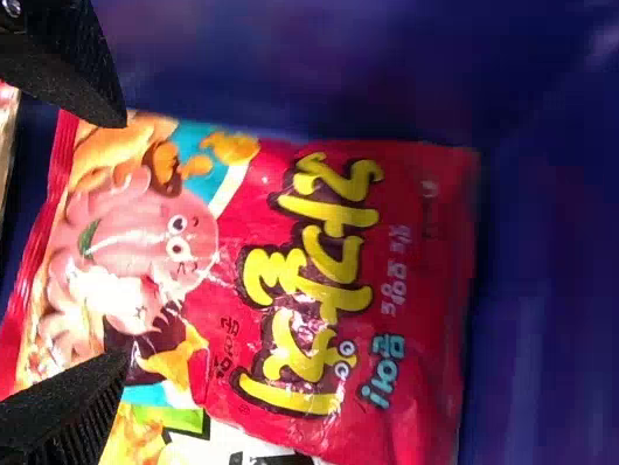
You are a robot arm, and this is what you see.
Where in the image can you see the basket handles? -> I can't see the basket handles here.
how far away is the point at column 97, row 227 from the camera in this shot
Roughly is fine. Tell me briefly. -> Roughly 214 mm.
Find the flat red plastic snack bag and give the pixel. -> column 193, row 282
